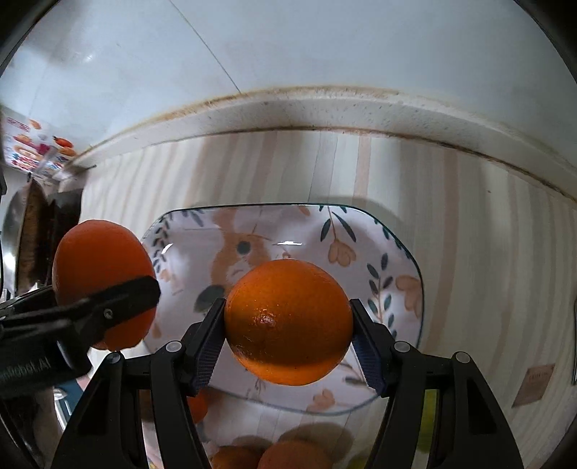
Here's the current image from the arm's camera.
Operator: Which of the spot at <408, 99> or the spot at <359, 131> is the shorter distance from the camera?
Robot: the spot at <408, 99>
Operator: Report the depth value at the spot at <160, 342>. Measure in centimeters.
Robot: 19.2 centimeters
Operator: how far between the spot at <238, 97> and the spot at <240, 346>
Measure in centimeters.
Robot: 21.3 centimeters
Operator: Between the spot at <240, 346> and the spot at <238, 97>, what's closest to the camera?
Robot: the spot at <240, 346>
